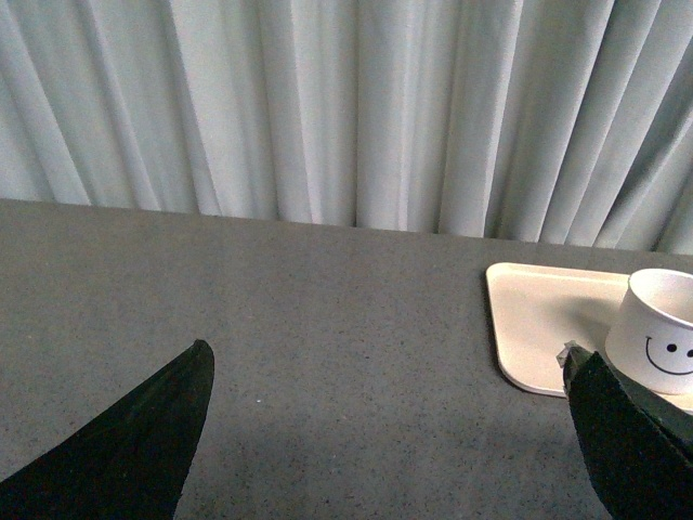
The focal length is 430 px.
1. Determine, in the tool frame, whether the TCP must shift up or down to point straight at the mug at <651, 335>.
Down.
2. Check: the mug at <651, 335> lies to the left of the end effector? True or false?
False.
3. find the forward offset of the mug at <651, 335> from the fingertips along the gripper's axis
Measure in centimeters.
21.1 centimeters.
